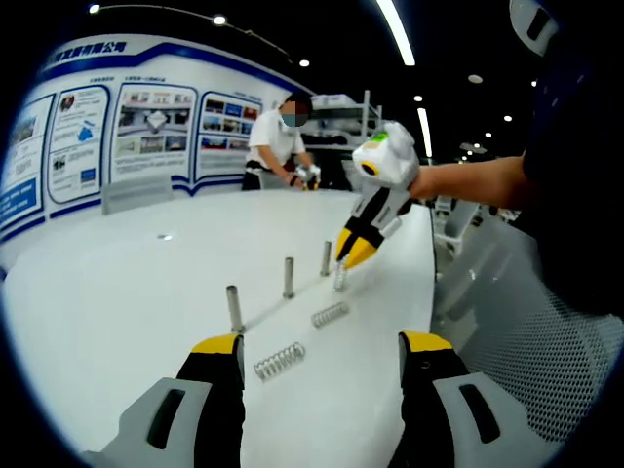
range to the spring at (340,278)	300 millimetres
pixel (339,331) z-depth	229 millimetres
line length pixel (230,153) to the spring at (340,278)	2652 millimetres
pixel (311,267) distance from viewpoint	378 millimetres
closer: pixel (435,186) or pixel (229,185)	Pixel (435,186)
